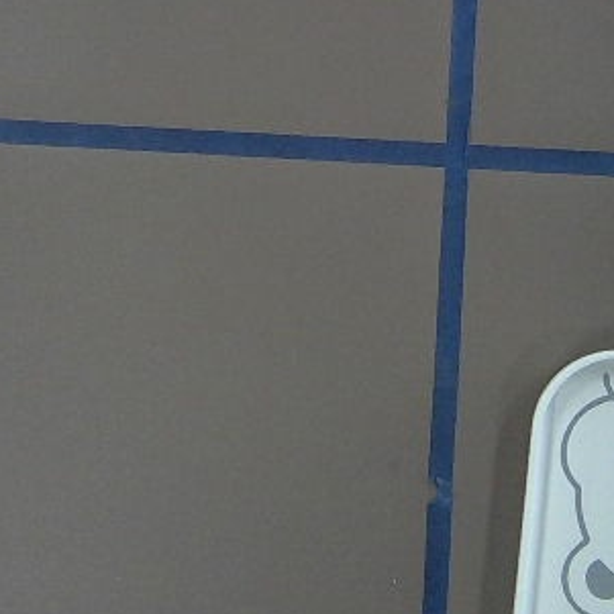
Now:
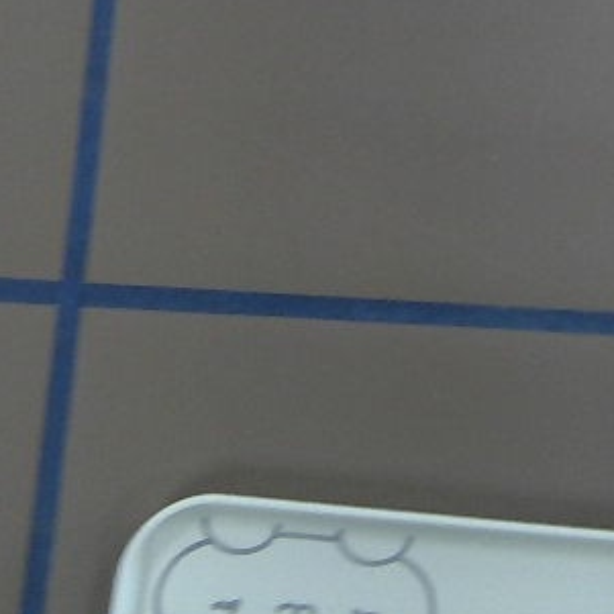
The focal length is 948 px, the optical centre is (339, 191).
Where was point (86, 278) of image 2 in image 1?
[471, 141]
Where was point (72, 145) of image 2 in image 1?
[452, 8]
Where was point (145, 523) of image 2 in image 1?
[554, 377]
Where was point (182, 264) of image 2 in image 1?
[568, 123]
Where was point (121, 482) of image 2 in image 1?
[518, 340]
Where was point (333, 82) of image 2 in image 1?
out of view
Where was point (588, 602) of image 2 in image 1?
out of view
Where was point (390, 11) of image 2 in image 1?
out of view
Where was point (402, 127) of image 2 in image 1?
out of view
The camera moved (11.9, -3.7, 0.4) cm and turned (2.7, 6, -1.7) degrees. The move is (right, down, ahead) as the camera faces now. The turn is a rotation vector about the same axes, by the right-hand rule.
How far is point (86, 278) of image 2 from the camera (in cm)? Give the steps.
Same point in image 1: (471, 141)
Lens distortion: small
Without the rotation = (471, 141) rotated by (-2.7, -6, 1.7) degrees = (372, 188)
Parallax in x = 372 - 86 = 286 px
Pixels from centre = 372 - 339 = 33 px
Depth = (focal length · move right - pixels from centre · move ahead) / parallax = (948 · 11.9 - 33 · 0.4) / 286 = (11281.2 - 13.2) / 286 = 11268 / 286 = 39.4 cm
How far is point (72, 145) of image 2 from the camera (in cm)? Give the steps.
Same point in image 1: (452, 8)
Lens distortion: small
Without the rotation = (452, 8) rotated by (-2.7, -6, 1.7) degrees = (356, 57)
Parallax in x = 356 - 72 = 284 px
Pixels from centre = 356 - 339 = 17 px
Depth = (focal length · move right - pixels from centre · move ahead) / parallax = (948 · 11.9 - 17 · 0.4) / 284 = (11281.2 - 6.8) / 284 = 11274.4 / 284 = 39.7 cm
